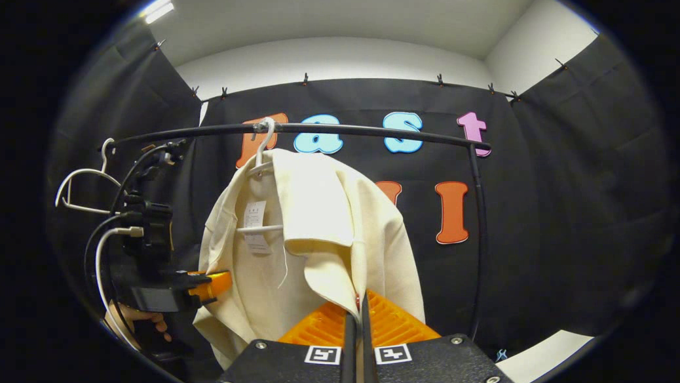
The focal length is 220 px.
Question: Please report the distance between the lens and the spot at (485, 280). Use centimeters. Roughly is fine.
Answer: 31

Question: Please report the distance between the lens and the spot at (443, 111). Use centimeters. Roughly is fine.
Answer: 100

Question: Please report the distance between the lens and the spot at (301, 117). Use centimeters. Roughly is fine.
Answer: 103

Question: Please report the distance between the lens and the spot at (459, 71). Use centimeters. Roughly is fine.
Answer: 177

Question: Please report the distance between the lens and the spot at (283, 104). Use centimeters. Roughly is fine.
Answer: 106

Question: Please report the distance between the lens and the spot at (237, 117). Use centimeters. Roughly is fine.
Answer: 106

